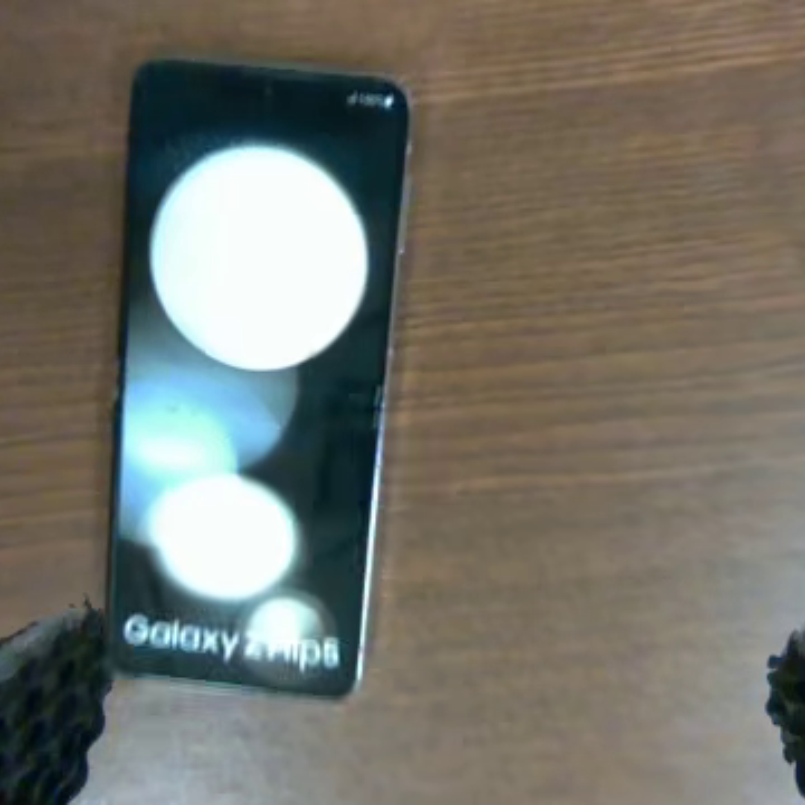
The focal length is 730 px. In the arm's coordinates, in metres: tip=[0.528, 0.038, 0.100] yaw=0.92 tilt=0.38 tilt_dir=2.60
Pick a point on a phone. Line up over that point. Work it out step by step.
Phone: pixel (269, 146)
Spot straight below the gripper: (470, 494)
Gap right in the image ~ -0.052 m
Gap up in the image ~ 0.092 m
Image right, in the arm's axes = (cos(yaw), sin(yaw)) = (cos(0.92), sin(0.92)) = (0.606, 0.796)
Image up, in the arm's axes = (-sin(yaw), cos(yaw)) = (-0.796, 0.606)
Move = gap right * image right + gap up * image up = -0.052 * (0.606, 0.796) + 0.092 * (-0.796, 0.606) = (-0.105, 0.014) m
Goal = tip + move = (0.528, 0.038) + (-0.105, 0.014) = (0.423, 0.052) m
Length of the move = sqrt((-0.105)**2 + 0.014**2) = 0.106 m
Lined up before moving (within 0.02 m)? 0.106 >= 0.02, so no
